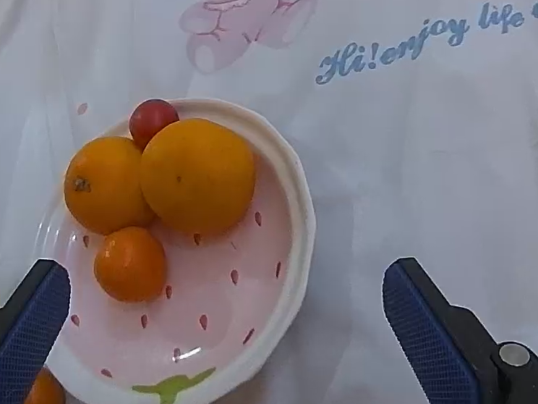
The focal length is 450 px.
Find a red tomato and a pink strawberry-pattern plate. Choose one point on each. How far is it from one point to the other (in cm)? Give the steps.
Red tomato: at (153, 115), depth ≈ 26.7 cm
Pink strawberry-pattern plate: at (165, 357), depth ≈ 23.4 cm
Offset in the image plane ≈ 13.9 cm
Depth offset = 26.7 - 23.4 = 3.3 cm
Distance = √(offset in the image plane² + depth offset²) = √(13.9² + 3.3²) = 14.3 cm
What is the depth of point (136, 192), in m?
0.256
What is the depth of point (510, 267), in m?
0.167
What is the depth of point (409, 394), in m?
0.164
